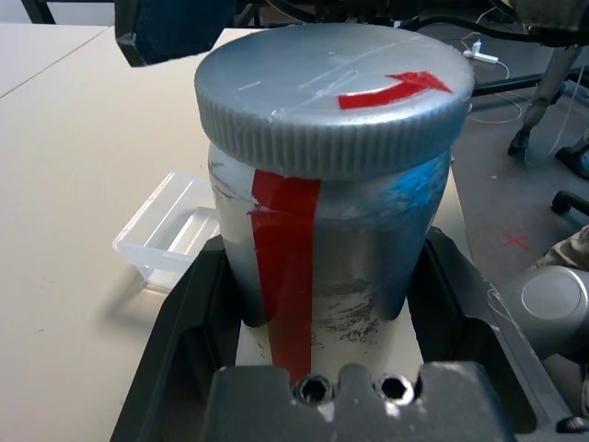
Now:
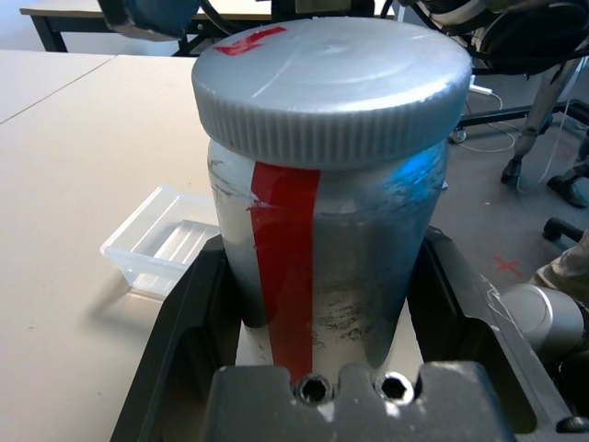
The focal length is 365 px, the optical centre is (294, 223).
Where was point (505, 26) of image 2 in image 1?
out of view
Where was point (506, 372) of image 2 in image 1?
on the gripper
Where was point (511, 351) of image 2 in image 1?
on the gripper
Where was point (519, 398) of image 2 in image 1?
on the gripper
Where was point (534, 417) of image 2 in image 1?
on the gripper
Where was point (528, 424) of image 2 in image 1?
on the gripper
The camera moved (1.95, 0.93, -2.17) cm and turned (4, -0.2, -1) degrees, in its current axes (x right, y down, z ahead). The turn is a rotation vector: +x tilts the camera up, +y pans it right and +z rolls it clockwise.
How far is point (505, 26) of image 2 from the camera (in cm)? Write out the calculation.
Same point in image 1: out of view, so can't triangulate
Depth ≈ 25.6 cm
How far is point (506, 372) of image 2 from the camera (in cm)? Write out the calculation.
Same point in image 1: it moves with the camera, so can't triangulate
Depth ≈ 7.4 cm
